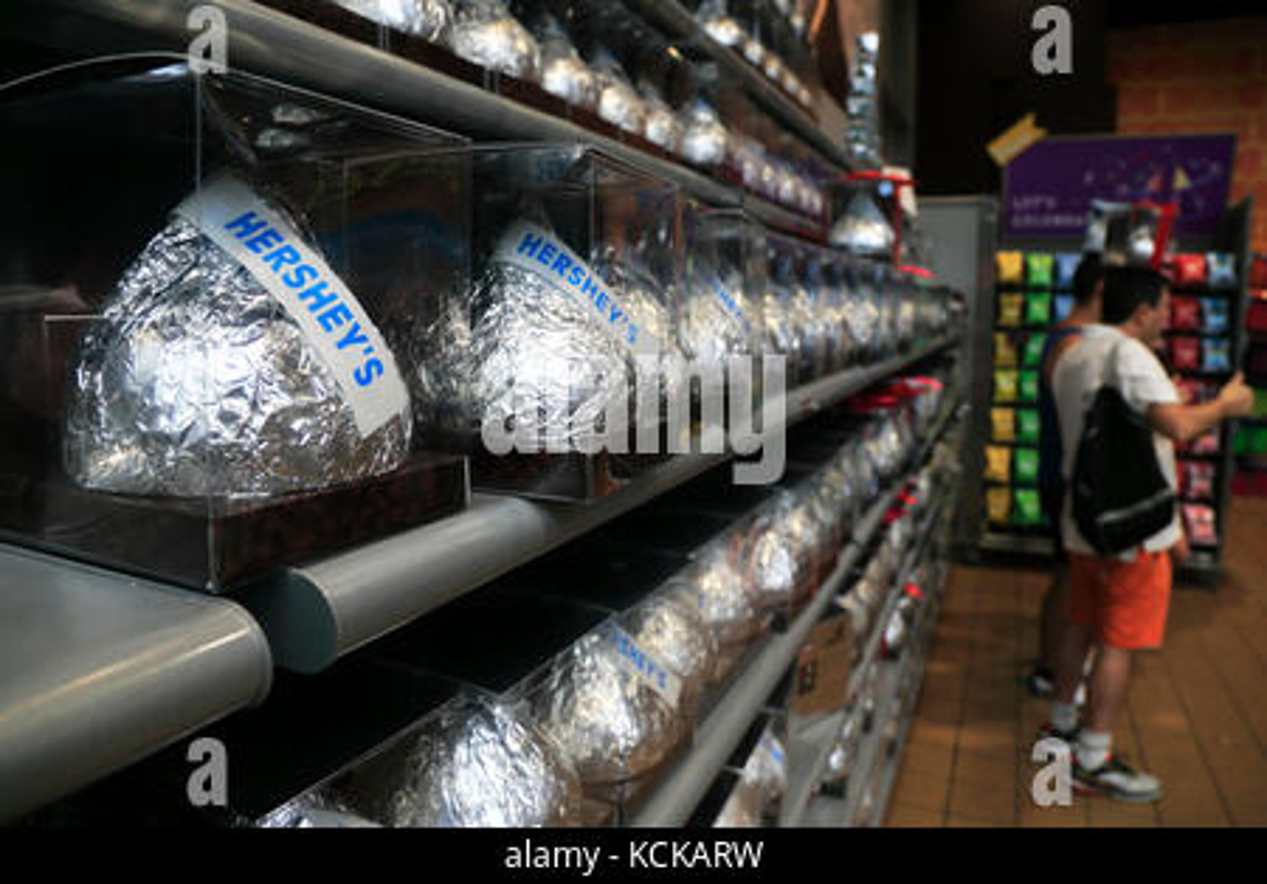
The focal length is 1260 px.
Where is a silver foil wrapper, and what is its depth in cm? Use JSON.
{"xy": [209, 387], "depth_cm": 41.4}
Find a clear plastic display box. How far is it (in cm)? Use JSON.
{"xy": [561, 325], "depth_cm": 54.2}
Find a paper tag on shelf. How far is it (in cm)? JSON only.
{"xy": [305, 297], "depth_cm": 43.8}
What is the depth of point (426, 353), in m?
0.532
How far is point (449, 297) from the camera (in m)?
0.538
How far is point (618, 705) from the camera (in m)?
0.605
